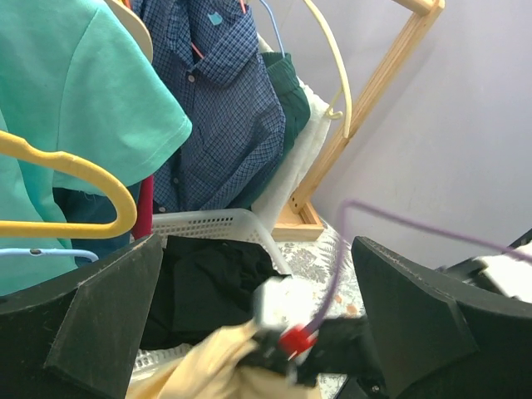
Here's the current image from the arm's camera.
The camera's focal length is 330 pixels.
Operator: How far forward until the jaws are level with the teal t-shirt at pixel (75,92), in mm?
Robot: 150 mm.
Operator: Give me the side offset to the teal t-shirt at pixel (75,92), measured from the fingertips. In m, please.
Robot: Left: 0.147 m.
